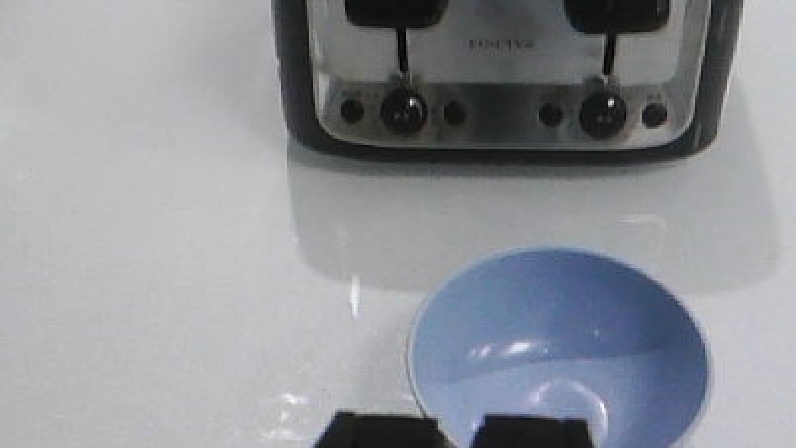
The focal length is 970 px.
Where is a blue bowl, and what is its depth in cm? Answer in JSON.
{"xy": [549, 334], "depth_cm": 48.5}
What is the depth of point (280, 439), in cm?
46.5
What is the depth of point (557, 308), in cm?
48.3
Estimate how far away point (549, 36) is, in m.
0.53
